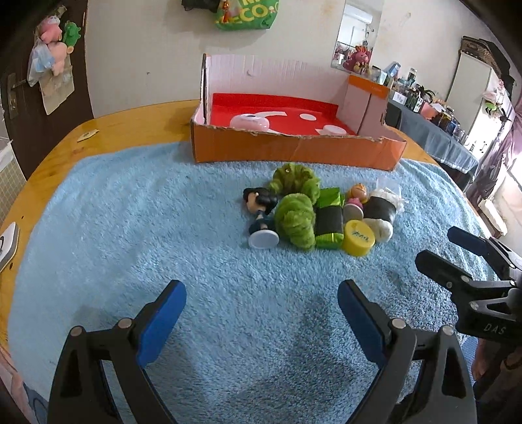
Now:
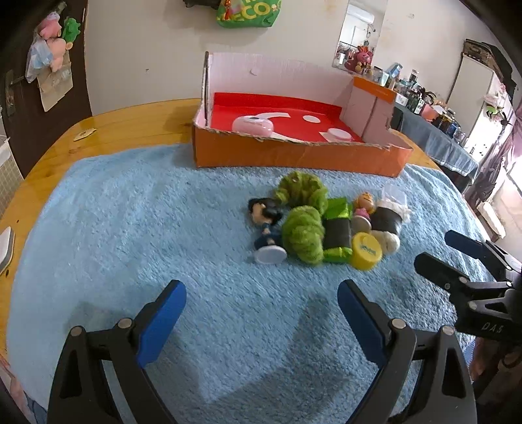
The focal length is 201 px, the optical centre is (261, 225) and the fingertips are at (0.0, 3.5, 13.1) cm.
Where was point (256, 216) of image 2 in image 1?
[251, 205]
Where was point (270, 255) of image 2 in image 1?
[263, 239]
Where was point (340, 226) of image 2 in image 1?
[332, 213]
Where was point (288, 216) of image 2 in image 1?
[280, 203]
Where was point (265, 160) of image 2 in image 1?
[260, 155]
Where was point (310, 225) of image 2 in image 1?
[301, 211]
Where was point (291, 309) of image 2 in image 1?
[284, 291]
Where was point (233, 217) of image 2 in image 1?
[230, 207]
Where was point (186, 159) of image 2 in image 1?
[186, 156]
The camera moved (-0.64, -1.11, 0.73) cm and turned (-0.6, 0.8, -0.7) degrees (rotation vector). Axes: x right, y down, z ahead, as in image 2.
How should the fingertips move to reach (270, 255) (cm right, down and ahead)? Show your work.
Same point in image 1: (263, 239)
Lens distortion: small
Without the rotation = (263, 239) rotated by (0.6, -0.8, 0.7) degrees = (260, 237)
Disparity in y = 237 - 255 = -18 px
Pixels from centre = 237 - 225 = 12 px
Depth = (focal length * move down - pixels from centre * move ahead) / disparity = (201 * (-1.11) - 12 * 0.73) / (-18) = (-223.11 - 8.76) / (-18) = -231.87 / (-18) = 12.9 cm
Right of the camera = (x - centre x) * depth / focal length = (270 - 261) * 12.9 / 201 = 0.6 cm
Down from the camera = (y - centre y) * depth / focal length = (255 - 225) * 12.9 / 201 = 1.9 cm
Offset = (right, down, depth) - fingertips = (0.6, 1.9, 12.9) - (0.0, 3.5, 13.1) = (0.6, -1.6, -0.2) cm
Is that point where the fingertips would close? maybe
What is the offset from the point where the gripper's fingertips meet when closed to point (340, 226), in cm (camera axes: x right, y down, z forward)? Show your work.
Same point in image 1: (332, 213)
Lens distortion: small
Without the rotation = (332, 213) rotated by (0.6, -0.8, 0.7) degrees = (329, 212)
Disparity in y = 212 - 226 = -14 px
Pixels from centre = 212 - 225 = -13 px
Depth = (focal length * move down - pixels from centre * move ahead) / disparity = (201 * (-1.11) - (-13) * 0.73) / (-14) = (-223.11 - (-9.49)) / (-14) = -213.62 / (-14) = 15.3 cm
Right of the camera: about 6.4 cm
Down from the camera: about 0.0 cm
Offset = (right, down, depth) - fingertips = (6.4, 0.0, 15.3) - (0.0, 3.5, 13.1) = (6.4, -3.5, 2.2) cm
Is that point where the fingertips would close? no
